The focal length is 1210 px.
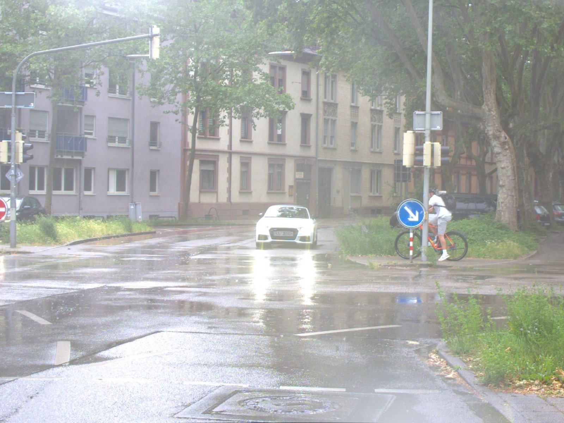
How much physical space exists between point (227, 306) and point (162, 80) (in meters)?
50.9

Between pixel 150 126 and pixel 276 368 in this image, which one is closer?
pixel 276 368

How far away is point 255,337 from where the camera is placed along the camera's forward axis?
1228 centimetres

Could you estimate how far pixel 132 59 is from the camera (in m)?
55.3

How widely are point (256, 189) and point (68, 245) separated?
1774 inches

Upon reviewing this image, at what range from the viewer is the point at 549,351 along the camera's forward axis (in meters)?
10.2

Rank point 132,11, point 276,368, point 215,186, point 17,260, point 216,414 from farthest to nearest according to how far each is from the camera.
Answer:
1. point 215,186
2. point 132,11
3. point 17,260
4. point 276,368
5. point 216,414

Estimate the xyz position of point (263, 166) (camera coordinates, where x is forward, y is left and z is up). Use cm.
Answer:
(7992, 123, 296)

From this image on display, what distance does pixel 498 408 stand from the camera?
8.75 m

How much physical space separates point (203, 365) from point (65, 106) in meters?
54.5

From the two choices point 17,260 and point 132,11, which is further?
point 132,11

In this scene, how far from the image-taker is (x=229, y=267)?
2526 centimetres

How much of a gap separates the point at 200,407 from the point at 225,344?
3.19 metres

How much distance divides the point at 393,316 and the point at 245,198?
50.8 metres

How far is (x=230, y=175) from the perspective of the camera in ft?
250

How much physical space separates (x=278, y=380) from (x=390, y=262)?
60.4ft

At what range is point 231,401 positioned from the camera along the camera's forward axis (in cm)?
850

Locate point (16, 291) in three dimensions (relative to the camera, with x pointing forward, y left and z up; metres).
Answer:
(29.95, 6.59, -1.97)

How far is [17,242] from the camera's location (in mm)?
34744

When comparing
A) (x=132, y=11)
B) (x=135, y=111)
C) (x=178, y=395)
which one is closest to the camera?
(x=178, y=395)

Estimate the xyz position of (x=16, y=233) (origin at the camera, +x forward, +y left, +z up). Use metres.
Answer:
(35.06, 7.72, -0.65)

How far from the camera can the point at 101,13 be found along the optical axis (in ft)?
183

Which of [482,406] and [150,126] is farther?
[150,126]
